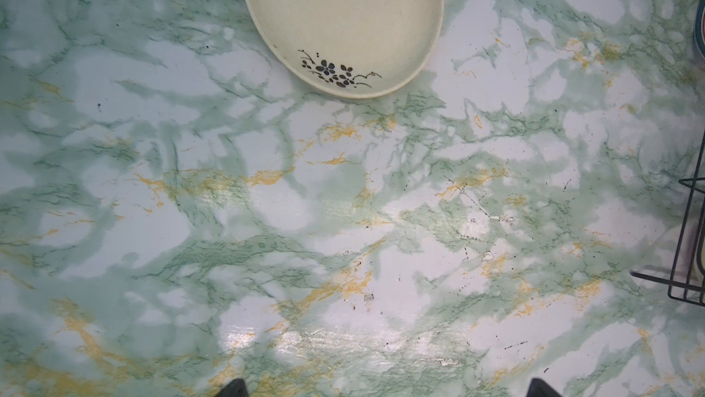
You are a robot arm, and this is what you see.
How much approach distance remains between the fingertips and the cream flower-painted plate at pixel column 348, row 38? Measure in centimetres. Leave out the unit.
21.0

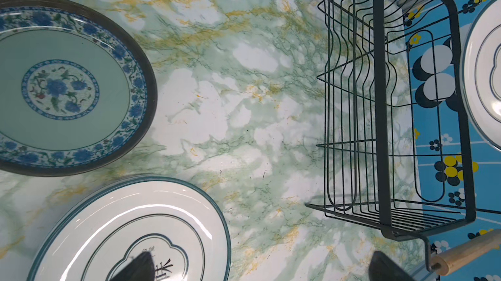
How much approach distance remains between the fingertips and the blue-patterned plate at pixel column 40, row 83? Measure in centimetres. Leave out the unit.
13.3

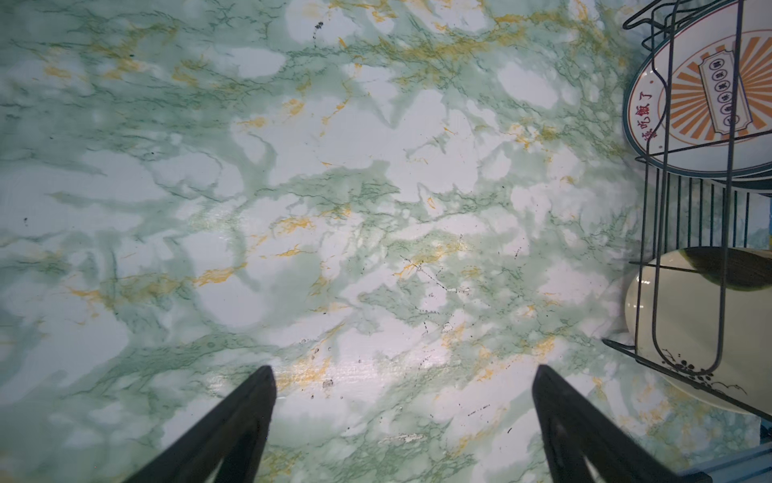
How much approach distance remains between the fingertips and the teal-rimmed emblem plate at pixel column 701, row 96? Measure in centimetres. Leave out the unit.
27.2

